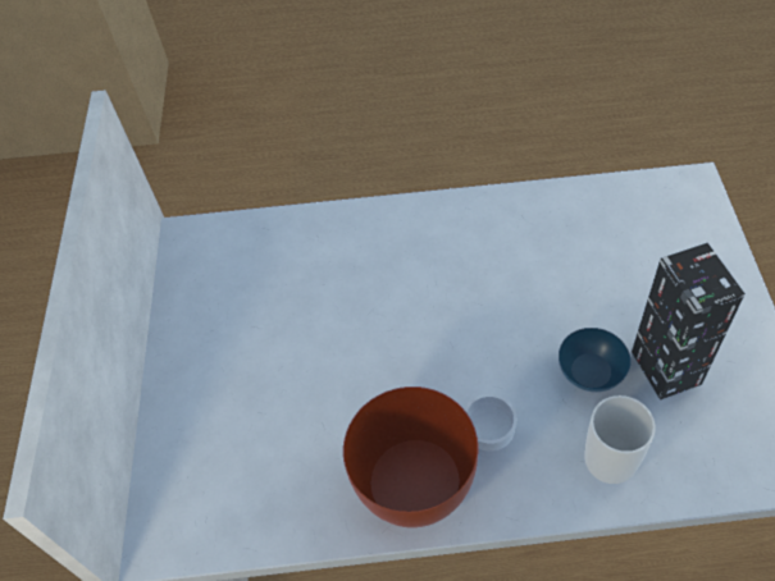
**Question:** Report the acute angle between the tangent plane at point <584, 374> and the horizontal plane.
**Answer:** 0 degrees.

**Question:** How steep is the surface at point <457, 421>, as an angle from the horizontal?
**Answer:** 84 degrees.

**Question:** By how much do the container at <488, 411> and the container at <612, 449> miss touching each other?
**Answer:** 0.097 meters.

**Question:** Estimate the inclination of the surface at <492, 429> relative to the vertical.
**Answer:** 90 degrees.

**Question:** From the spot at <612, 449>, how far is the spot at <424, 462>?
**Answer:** 0.268 meters.

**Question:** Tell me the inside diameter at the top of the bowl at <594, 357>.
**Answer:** 0.102 meters.

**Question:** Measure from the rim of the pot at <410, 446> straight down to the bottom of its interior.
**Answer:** 0.113 meters.

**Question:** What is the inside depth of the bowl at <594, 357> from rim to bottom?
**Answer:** 0.038 meters.

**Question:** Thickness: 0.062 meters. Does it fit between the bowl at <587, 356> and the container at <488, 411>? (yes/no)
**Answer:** Yes.

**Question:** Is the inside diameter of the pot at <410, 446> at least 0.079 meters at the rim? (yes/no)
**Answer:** Yes.

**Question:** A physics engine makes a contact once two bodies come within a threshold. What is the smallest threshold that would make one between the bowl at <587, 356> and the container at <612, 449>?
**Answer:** 0.047 meters.

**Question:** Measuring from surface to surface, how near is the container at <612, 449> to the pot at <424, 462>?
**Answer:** 0.148 meters.

